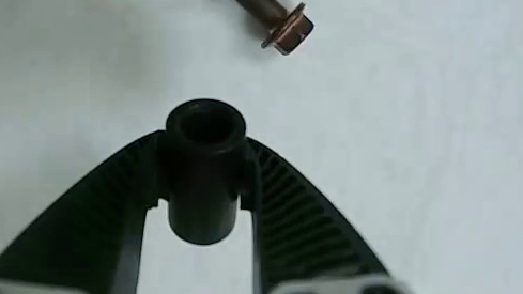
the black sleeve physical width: 21 mm.
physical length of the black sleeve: 41 mm.
